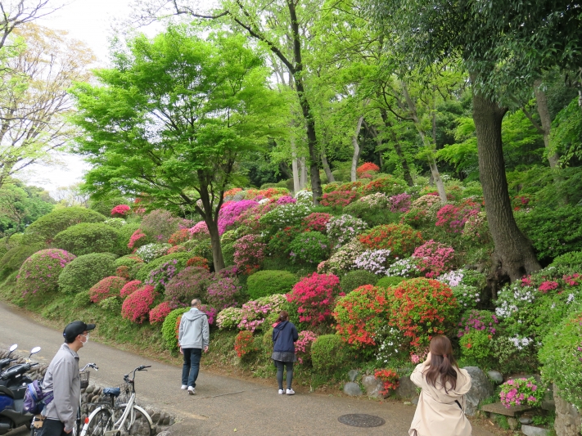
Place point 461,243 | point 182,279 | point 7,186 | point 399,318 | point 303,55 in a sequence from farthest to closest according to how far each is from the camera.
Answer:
point 7,186 > point 303,55 > point 182,279 > point 461,243 > point 399,318

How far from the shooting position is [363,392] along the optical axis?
6.60 meters

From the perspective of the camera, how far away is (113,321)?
12301 millimetres

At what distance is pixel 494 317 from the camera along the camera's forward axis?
6122 millimetres

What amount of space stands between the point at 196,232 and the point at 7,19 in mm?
9223

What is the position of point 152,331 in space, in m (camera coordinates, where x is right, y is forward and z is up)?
(-3.81, 11.01, -3.13)

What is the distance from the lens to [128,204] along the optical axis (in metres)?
26.0

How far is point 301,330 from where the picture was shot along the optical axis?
8.16 m

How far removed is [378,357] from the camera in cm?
668

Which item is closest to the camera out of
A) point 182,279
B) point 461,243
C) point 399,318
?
point 399,318

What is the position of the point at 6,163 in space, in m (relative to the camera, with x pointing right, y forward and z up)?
(-10.89, 15.41, 2.10)

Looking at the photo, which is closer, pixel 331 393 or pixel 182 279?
pixel 331 393

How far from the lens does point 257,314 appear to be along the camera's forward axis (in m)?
8.93

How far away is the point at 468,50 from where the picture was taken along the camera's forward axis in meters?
6.22

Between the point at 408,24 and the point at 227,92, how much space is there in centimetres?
533

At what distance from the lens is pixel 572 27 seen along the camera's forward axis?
4.59 m

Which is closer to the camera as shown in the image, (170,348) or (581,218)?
(581,218)

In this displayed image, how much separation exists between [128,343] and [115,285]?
9.68 feet

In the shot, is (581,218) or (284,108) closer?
(581,218)

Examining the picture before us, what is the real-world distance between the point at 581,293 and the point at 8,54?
592 inches

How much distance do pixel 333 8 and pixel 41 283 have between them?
45.2 feet

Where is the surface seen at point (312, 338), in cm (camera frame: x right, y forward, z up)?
(41, 756, -229)

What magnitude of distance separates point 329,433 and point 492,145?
591 centimetres
